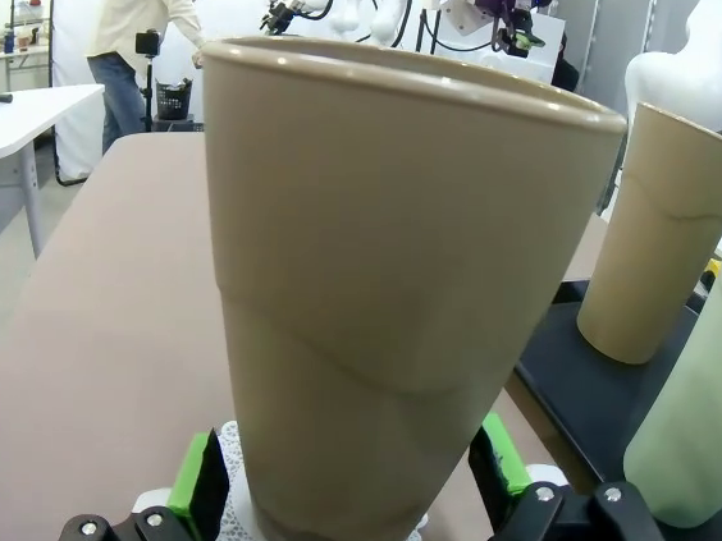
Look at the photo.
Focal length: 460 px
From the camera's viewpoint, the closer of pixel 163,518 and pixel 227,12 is pixel 163,518.
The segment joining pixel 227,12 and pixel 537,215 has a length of 300.3 centimeters.
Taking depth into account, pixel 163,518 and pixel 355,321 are 6.4 centimeters apart.
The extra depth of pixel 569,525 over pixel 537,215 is 2.5 centimeters.
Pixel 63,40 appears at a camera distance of 210.7 centimeters.
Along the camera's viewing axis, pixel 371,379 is 7.5 centimeters out.
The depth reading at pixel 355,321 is 6.8 centimeters.
